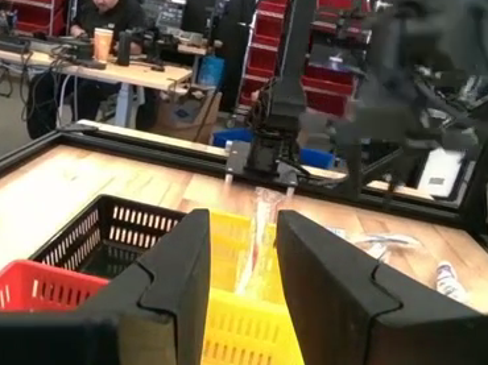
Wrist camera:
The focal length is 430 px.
Relative move from jaws to the yellow basket @ [251, 349]?
1) 2.4 cm right, 20.0 cm up and 16.6 cm forward
2) 2.4 cm left, 20.0 cm down and 16.6 cm forward
3) 2.4 cm right, 20.0 cm down and 16.6 cm forward
4) 2.4 cm left, 20.0 cm up and 16.6 cm forward
3
